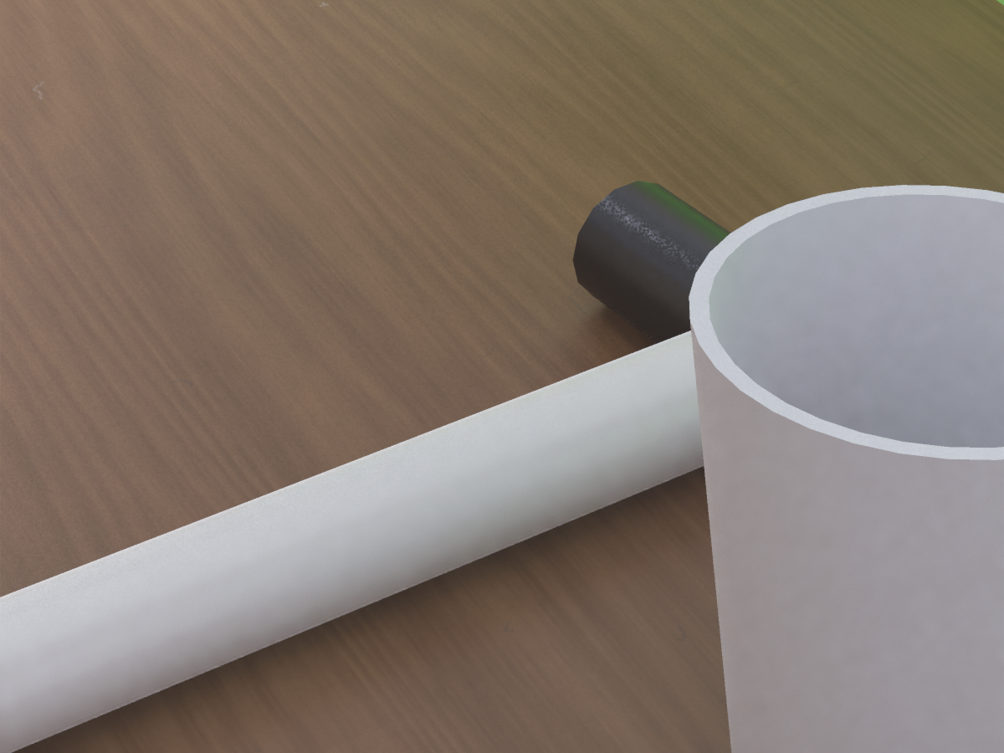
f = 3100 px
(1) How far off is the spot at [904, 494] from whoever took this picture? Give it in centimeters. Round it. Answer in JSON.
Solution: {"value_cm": 44}
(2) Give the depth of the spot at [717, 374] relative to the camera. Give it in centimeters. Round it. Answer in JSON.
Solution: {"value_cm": 45}
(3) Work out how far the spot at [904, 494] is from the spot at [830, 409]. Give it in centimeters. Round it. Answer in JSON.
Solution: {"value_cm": 7}
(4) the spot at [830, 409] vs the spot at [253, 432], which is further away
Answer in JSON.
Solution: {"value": "spot at [253, 432]"}
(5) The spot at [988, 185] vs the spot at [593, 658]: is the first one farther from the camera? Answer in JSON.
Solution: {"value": true}
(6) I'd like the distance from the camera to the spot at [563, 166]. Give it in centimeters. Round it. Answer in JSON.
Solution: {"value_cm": 69}
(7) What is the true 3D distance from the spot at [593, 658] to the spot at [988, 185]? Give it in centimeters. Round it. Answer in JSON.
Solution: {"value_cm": 19}
